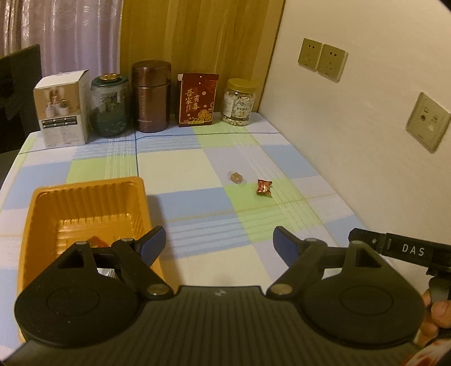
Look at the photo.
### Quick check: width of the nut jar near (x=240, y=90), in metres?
Approximately 0.095 metres.

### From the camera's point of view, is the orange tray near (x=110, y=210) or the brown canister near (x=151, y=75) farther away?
The brown canister is the more distant one.

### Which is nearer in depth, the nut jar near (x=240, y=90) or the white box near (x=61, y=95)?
The closer one is the white box.

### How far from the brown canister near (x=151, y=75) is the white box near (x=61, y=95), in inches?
That's roughly 9.4 inches.

